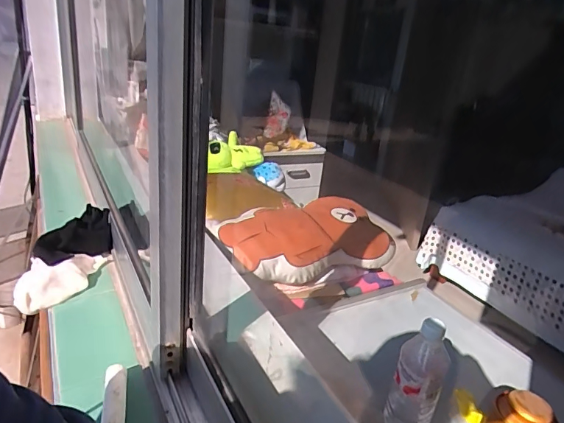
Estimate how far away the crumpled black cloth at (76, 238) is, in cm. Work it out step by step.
Edge pixels: (32, 249), (112, 234)
Physical size ≈ 15.3 cm
Size in the image = √((112 − 32)² + (249 − 234)²) = 81 px
Focal length ≈ 420 px
Distance from the camera = focal length × physical size / size in the image = 420 × 15.3 / 81 = 79.3 cm
